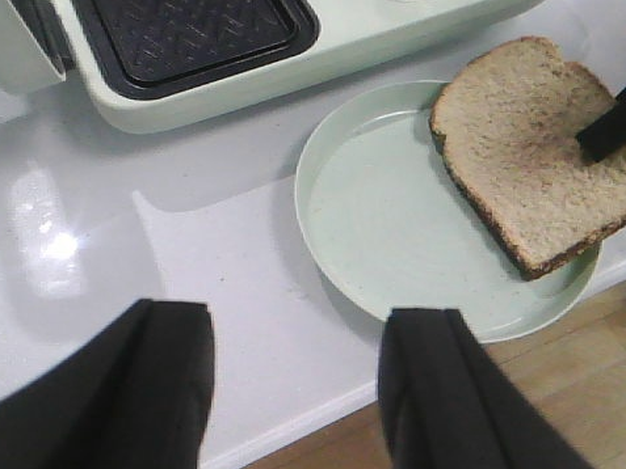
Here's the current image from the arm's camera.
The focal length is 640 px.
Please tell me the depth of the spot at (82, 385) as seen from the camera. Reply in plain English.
The spot at (82, 385) lies at roughly 0.085 metres from the camera.
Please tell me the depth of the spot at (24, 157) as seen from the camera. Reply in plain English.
The spot at (24, 157) lies at roughly 0.413 metres from the camera.
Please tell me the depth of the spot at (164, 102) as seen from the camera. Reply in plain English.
The spot at (164, 102) lies at roughly 0.368 metres from the camera.
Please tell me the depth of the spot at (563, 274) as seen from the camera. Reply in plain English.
The spot at (563, 274) lies at roughly 0.384 metres from the camera.
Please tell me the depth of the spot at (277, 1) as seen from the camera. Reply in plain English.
The spot at (277, 1) lies at roughly 0.411 metres from the camera.
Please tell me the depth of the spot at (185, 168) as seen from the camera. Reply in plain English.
The spot at (185, 168) lies at roughly 0.416 metres from the camera.
